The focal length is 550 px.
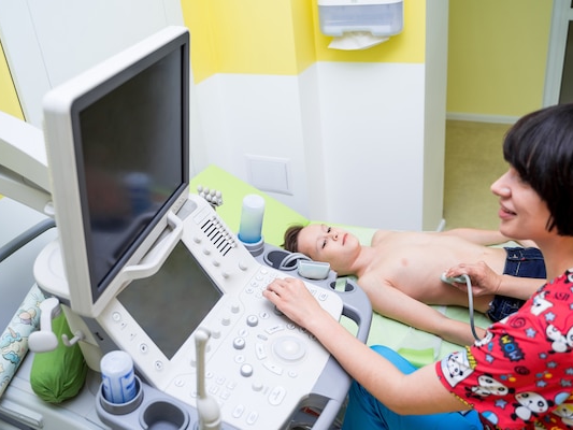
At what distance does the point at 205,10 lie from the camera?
216 cm

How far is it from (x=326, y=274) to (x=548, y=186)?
58 centimetres

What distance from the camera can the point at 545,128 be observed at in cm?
91

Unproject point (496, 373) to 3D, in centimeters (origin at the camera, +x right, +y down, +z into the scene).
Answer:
(34, 26, 91)

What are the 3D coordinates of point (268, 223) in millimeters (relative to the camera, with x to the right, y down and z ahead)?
(-68, 30, 2050)

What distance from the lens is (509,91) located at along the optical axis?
12.9 ft

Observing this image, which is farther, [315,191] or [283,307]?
[315,191]

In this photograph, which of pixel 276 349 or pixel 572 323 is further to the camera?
pixel 276 349

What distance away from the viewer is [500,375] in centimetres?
91

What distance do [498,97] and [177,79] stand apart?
135 inches

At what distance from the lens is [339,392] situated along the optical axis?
42.0 inches

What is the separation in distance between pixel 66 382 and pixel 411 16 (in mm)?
1669

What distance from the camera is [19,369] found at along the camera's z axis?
1233 mm

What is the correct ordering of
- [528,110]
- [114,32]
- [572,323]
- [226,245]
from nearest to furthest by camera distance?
[572,323], [226,245], [114,32], [528,110]

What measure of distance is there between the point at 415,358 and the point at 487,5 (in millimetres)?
2957

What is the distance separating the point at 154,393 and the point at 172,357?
0.09 meters

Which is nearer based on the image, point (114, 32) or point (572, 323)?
point (572, 323)

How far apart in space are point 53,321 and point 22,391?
16cm

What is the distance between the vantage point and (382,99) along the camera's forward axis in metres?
2.22

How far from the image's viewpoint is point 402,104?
219cm

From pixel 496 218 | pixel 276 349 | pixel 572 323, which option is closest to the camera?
pixel 572 323

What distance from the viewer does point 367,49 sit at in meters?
2.15

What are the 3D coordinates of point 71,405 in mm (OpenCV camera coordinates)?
(-447, 397, 1131)
